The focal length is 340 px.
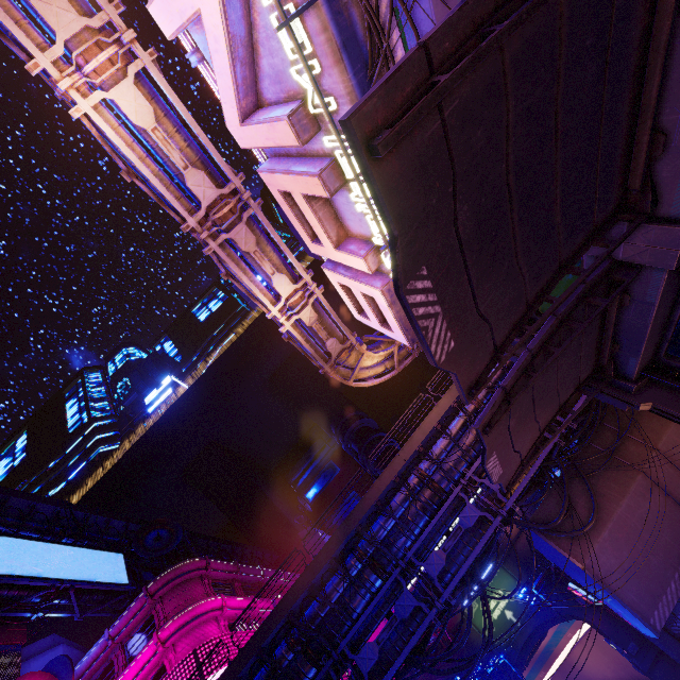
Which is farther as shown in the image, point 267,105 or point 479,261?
point 267,105

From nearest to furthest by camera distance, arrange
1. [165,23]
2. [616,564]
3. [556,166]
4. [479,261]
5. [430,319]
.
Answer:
[430,319] < [479,261] < [556,166] < [165,23] < [616,564]

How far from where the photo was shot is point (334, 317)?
1775 centimetres

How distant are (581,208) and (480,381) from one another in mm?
2817

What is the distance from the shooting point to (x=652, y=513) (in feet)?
56.0

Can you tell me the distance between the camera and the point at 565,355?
7164 mm

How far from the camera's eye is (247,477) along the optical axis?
68.7m

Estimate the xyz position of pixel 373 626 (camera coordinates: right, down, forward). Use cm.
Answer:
(160, 1366, 1622)

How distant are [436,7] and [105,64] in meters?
9.39

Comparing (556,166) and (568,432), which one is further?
(568,432)

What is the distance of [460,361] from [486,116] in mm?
2601

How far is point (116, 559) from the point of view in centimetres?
3766

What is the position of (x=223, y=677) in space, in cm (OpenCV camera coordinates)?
(-537, 1556, 1568)

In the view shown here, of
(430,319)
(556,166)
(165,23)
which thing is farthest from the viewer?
(165,23)

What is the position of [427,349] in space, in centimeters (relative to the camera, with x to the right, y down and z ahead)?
(95, 10, 368)

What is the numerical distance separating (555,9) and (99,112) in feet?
38.3

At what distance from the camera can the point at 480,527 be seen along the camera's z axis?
16.6 metres

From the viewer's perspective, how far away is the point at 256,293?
14508mm

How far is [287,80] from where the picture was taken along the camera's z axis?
721cm

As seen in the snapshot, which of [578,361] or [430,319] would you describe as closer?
[430,319]

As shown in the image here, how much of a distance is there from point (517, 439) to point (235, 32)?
9.99m

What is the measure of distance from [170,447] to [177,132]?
226 feet

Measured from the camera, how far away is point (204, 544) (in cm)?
5028
